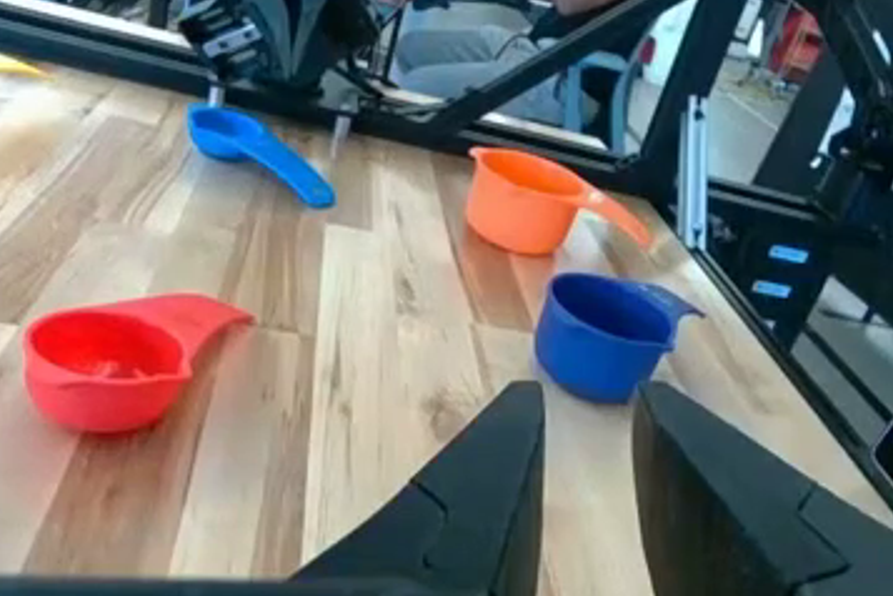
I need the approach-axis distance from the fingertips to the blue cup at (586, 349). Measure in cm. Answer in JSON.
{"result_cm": 29.4}

